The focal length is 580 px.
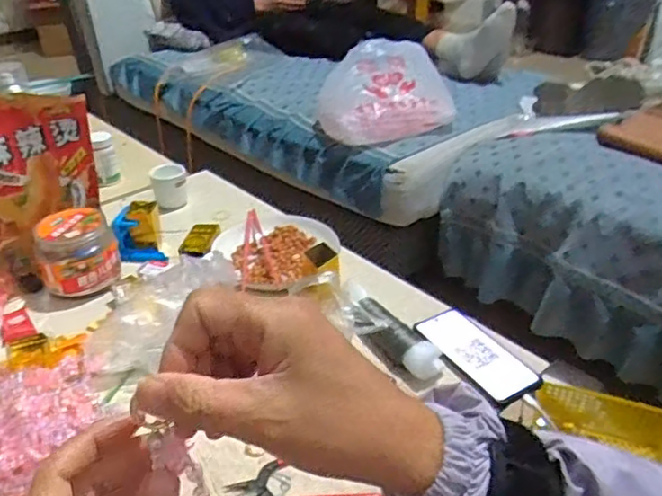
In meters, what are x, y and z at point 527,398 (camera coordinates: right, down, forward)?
(0.220, 0.169, 0.650)

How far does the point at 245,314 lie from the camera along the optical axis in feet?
0.854

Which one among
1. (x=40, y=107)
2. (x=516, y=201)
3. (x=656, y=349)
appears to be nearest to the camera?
(x=40, y=107)

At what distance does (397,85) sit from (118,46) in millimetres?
1347

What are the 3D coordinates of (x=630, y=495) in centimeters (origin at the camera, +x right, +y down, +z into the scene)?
(13.3, 11.0, 25.8)

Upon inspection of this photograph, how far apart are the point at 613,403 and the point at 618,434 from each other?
0.061m

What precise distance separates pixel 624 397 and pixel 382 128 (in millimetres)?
790

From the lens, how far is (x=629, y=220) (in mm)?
1112

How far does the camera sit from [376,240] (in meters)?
1.472

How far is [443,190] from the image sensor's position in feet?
4.552

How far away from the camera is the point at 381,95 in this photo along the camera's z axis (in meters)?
1.403

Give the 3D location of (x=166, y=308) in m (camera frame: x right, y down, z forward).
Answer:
(-0.194, 0.072, 0.674)

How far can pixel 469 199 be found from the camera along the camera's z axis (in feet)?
4.359

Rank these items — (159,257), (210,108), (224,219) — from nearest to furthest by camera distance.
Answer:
1. (159,257)
2. (224,219)
3. (210,108)

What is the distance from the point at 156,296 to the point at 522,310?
0.924m

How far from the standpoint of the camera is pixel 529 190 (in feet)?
4.075

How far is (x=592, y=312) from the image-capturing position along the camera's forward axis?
1.193 metres

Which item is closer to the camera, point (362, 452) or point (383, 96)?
point (362, 452)

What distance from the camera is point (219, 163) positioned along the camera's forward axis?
184.4cm

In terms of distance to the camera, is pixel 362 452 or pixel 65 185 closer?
pixel 362 452

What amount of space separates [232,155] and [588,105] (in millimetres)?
998

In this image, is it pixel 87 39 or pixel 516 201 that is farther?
pixel 87 39

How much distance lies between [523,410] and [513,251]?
67.4 centimetres
